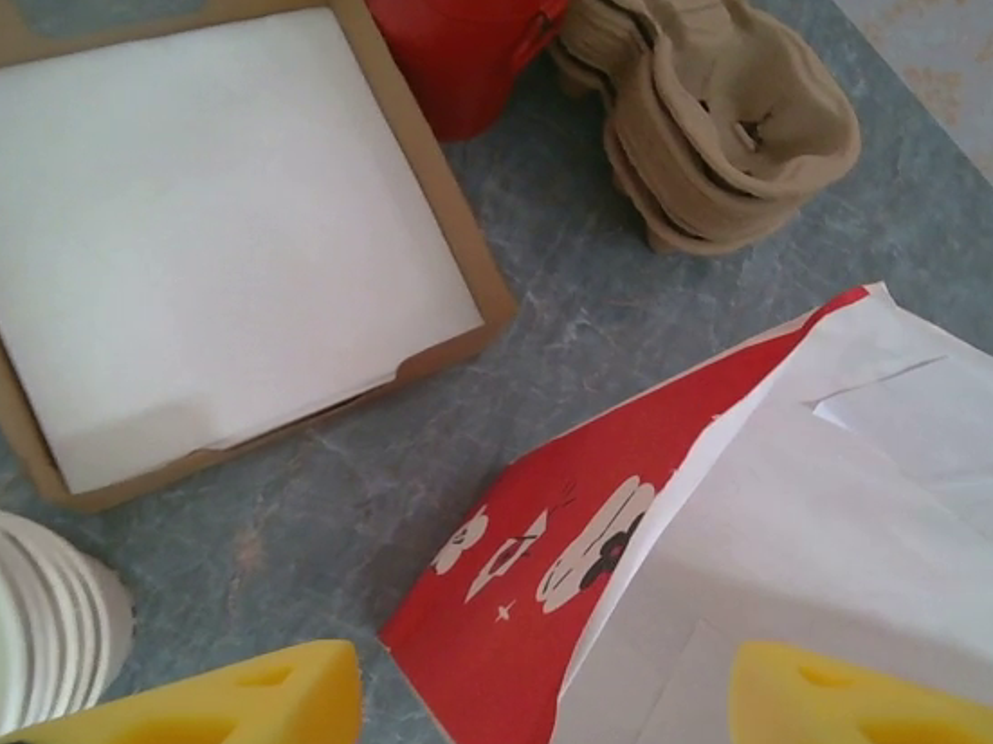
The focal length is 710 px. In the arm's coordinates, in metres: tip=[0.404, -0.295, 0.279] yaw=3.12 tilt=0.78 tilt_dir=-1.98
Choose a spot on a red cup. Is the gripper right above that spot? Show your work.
Red cup: at (462, 36)
Going straight down, the gripper lands at: (354, 617)
Error right in the picture ≈ 0.025 m
Error up in the picture ≈ 0.257 m
Picture right, in the arm's axes = (cos(yaw), sin(yaw)) = (cos(3.12), sin(3.12)) = (-1.000, 0.022)
Picture up, in the arm's axes = (-sin(yaw), cos(yaw)) = (-0.022, -1.000)
Move = error right × picture right + error up × picture up = 0.025 × (-1.000, 0.022) + 0.257 × (-0.022, -1.000) = (-0.031, -0.256) m
New position = tip + move = (0.404, -0.295) + (-0.031, -0.256) = (0.373, -0.551) m
Length of the move = √((-0.031)² + (-0.256)²) = 0.258 m
Lined up (within 0.02 m)? 0.258 ≥ 0.02, so no
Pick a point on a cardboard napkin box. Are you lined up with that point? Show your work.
Cardboard napkin box: at (444, 211)
Going straight down, the gripper lands at: (354, 617)
Error right in the picture ≈ 0.030 m
Error up in the picture ≈ 0.196 m
Picture right, in the arm's axes = (cos(yaw), sin(yaw)) = (cos(3.12), sin(3.12)) = (-1.000, 0.022)
Picture up, in the arm's axes = (-sin(yaw), cos(yaw)) = (-0.022, -1.000)
Move = error right × picture right + error up × picture up = 0.030 × (-1.000, 0.022) + 0.196 × (-0.022, -1.000) = (-0.034, -0.195) m
New position = tip + move = (0.404, -0.295) + (-0.034, -0.195) = (0.370, -0.490) m
Length of the move = √((-0.034)² + (-0.195)²) = 0.198 m
Lined up (within 0.02 m)? 0.198 ≥ 0.02, so no
